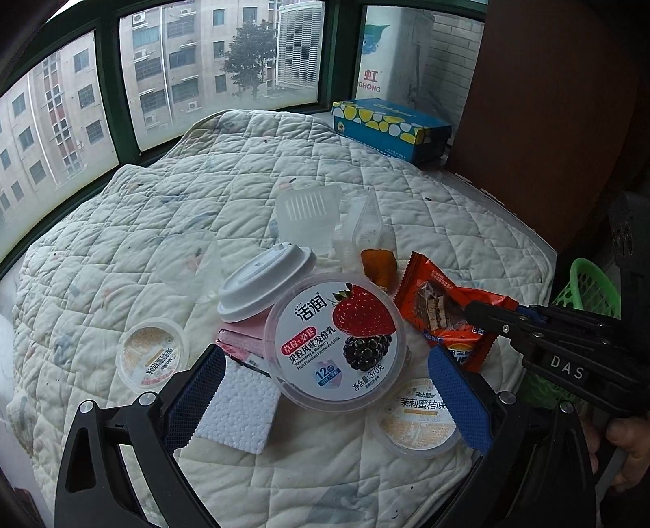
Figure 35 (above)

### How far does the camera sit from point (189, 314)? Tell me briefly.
21.3 centimeters from the camera.

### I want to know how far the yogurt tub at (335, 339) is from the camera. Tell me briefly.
Around 14.7 centimeters.

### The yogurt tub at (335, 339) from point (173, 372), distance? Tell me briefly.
roughly 12.1 centimeters

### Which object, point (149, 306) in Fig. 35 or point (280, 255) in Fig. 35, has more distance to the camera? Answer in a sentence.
Point (149, 306) in Fig. 35 is deeper.

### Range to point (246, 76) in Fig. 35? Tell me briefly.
Estimated at 47.7 centimeters.

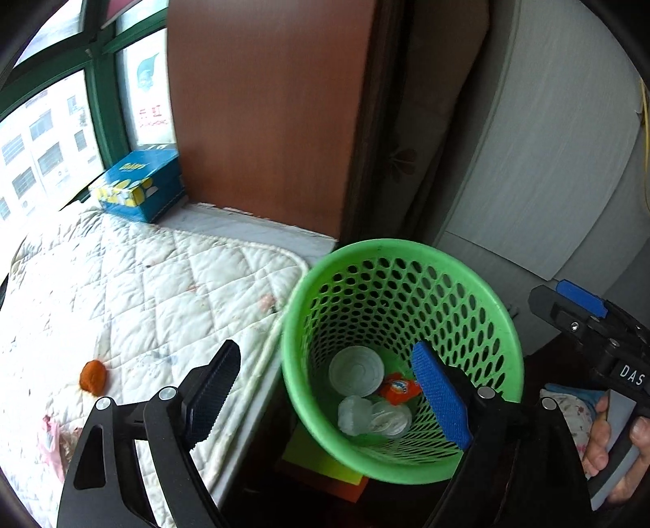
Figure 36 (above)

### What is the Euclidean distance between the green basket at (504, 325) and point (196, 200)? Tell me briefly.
Around 52.3 centimeters, point to point.

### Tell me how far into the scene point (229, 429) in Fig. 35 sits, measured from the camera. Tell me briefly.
Roughly 13.5 centimeters.

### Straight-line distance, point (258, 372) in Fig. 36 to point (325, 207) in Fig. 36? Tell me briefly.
About 22.7 centimeters apart.

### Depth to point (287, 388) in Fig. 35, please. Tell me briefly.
Somewhere near 13.5 centimeters.

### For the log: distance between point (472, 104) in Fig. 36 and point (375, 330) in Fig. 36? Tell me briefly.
52.2 centimeters or so.

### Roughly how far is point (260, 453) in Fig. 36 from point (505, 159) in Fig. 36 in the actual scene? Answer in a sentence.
My estimate is 63.0 centimeters.

